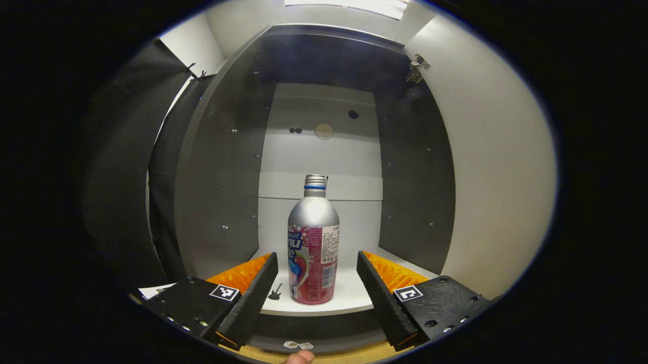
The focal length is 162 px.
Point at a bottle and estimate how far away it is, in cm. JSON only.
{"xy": [313, 242], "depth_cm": 15.3}
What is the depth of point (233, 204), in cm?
23.2
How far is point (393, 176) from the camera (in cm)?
38.2
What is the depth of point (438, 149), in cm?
22.3
